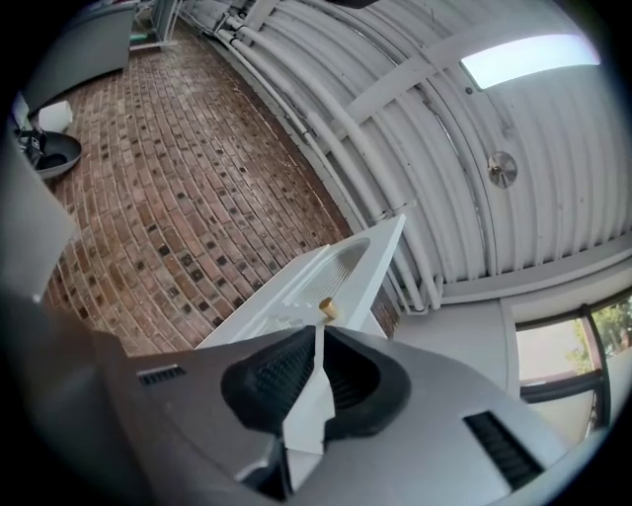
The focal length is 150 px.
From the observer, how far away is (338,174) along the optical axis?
110.3 centimetres

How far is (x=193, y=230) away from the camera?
0.531m

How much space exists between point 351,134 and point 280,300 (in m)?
1.022

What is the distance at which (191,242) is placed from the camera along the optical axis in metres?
0.519

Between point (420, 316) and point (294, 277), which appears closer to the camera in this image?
point (294, 277)

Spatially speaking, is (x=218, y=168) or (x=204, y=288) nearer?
(x=204, y=288)

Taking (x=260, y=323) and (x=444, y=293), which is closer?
(x=260, y=323)

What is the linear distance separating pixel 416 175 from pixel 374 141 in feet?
1.478

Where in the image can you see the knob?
(328,310)

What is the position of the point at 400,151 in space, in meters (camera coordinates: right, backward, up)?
(0.655, -0.987, 0.820)

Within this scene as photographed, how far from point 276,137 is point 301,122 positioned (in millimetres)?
240

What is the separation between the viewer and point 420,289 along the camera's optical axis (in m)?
1.370

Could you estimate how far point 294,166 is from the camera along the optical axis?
100.3 cm

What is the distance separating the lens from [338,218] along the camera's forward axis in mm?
1184

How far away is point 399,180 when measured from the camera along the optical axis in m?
1.126

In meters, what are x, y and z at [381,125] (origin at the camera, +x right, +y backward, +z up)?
(0.502, -0.937, 1.036)

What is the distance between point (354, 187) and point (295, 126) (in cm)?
75.5

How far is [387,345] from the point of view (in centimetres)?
7.3
